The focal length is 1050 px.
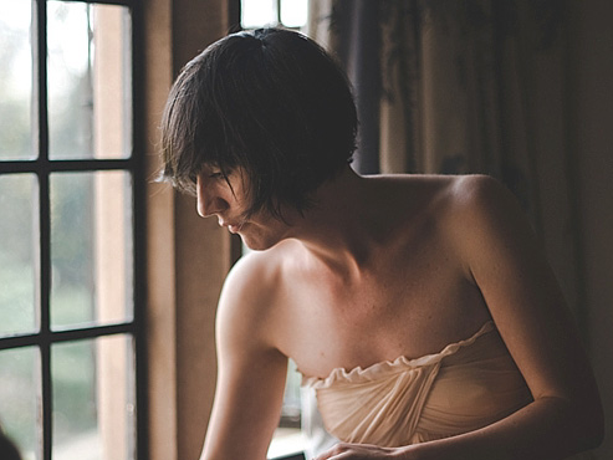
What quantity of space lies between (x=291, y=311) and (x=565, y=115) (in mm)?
1182

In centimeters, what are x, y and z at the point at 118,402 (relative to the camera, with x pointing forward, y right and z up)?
(218, -39, -36)

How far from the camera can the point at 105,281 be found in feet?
7.06

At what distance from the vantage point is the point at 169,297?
7.00 feet

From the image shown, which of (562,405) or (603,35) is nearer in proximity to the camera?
(562,405)

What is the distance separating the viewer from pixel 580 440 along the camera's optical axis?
1451 mm

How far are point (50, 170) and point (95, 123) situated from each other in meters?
0.16

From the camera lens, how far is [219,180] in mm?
1449

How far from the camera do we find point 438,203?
5.07 ft

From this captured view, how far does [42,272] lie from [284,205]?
0.72 metres

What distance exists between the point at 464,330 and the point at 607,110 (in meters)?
1.18

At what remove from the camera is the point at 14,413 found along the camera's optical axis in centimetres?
199

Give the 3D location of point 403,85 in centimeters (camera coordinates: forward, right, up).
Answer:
(213, 19, 29)

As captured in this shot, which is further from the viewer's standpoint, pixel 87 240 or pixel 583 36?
pixel 583 36

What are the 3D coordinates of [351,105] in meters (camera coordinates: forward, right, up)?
(1.55, 0.06, 0.18)

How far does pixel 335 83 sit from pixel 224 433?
1.87 feet

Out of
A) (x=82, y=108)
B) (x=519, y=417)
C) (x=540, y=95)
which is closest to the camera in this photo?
(x=519, y=417)

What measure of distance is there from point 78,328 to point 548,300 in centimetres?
100

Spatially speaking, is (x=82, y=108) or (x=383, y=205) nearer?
(x=383, y=205)

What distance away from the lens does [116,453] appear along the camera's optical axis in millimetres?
2182

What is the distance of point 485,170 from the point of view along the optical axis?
2.25 metres

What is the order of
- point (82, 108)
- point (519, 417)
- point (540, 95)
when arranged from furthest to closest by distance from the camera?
point (540, 95) → point (82, 108) → point (519, 417)

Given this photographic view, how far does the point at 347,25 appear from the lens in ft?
6.85
